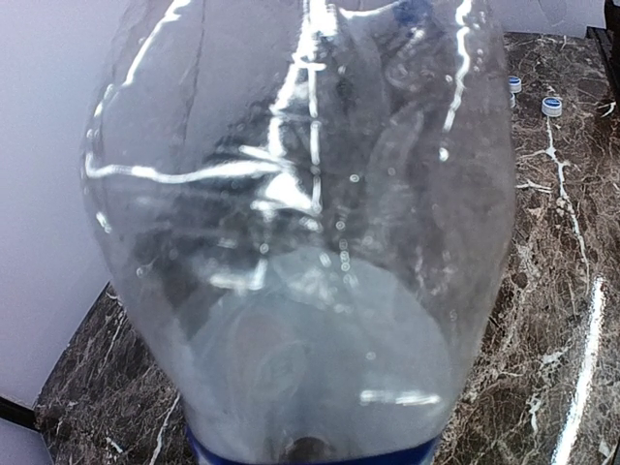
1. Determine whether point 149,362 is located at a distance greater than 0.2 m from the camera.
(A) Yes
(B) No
A
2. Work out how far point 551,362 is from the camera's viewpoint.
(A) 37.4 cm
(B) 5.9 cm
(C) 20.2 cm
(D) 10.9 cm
C
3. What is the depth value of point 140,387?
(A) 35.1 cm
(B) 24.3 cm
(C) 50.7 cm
A
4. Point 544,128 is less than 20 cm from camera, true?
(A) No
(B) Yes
A
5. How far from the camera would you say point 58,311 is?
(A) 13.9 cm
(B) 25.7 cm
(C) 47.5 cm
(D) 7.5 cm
C
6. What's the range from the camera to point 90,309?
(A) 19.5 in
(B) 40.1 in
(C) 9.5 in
A
